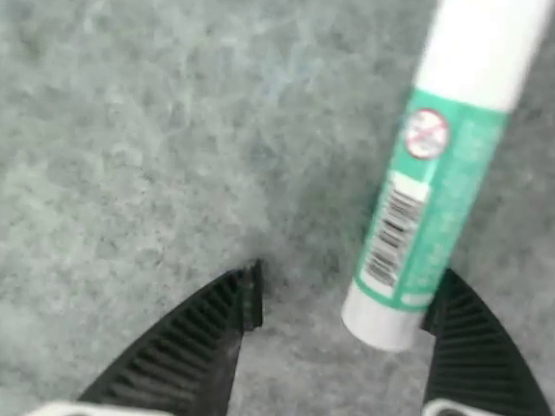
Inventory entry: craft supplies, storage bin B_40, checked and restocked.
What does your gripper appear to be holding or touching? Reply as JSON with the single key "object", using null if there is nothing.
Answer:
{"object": "glue stick"}
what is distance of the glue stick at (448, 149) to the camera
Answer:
~3.5 in
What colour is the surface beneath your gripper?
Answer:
Mottled grey
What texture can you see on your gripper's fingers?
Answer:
They have rows of parallel ridges.
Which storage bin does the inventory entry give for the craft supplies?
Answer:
B_40
